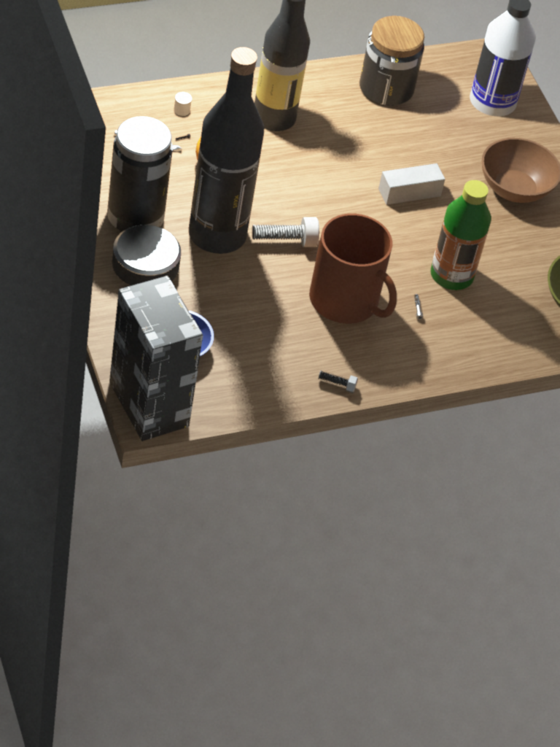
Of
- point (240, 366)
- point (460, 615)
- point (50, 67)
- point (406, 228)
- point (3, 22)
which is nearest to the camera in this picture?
point (50, 67)

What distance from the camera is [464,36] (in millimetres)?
4133

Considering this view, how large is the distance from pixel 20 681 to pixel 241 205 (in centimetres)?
79.9

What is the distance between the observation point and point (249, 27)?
4.07m

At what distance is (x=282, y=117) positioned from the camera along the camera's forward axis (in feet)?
9.14

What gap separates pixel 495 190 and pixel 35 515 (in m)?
0.74

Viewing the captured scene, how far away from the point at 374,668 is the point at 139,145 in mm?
1005

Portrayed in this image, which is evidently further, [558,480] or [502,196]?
[558,480]

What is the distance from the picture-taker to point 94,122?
1990 millimetres

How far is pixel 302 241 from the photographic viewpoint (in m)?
2.67

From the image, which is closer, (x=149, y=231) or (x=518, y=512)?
(x=149, y=231)

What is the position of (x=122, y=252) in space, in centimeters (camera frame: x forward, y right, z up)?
(258.0, -19.5, 15.0)

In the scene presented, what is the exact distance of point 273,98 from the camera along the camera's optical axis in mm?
2761

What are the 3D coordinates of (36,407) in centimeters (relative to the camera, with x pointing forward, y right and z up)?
(246.7, -28.9, -4.0)

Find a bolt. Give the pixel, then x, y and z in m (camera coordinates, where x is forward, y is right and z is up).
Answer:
[290, 232], at (2.655, 0.014, 0.180)

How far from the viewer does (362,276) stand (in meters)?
2.53

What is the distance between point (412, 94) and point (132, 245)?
514mm

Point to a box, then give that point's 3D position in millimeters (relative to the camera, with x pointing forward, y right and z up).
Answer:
[154, 357], at (2325, -140, 18)

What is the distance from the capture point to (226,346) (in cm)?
255.0
